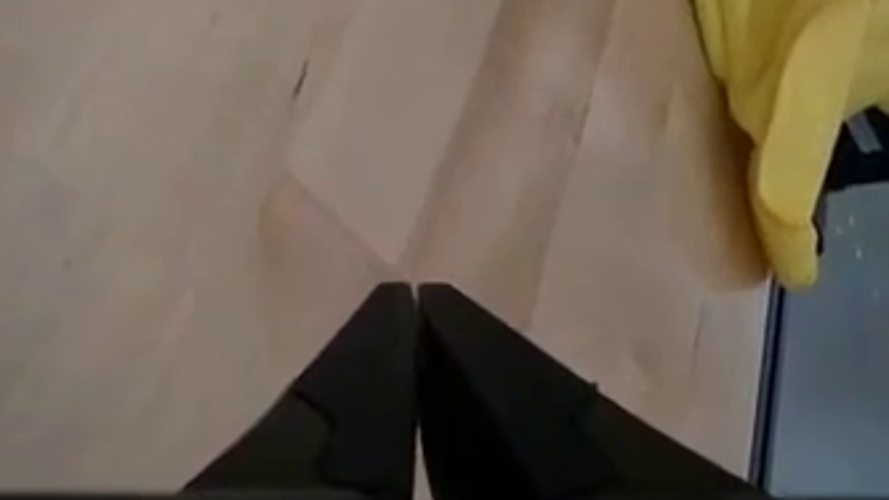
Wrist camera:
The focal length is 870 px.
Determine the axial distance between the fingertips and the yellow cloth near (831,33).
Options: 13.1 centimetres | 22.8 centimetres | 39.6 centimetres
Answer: 22.8 centimetres
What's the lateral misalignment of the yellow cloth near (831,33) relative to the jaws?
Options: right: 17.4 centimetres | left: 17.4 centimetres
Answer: right: 17.4 centimetres
